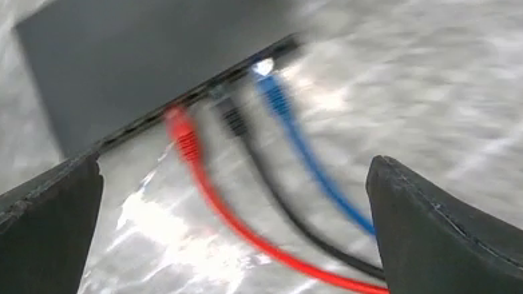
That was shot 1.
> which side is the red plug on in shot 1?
left
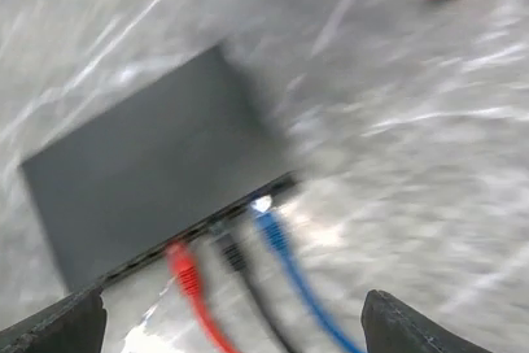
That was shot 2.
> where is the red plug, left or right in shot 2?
left
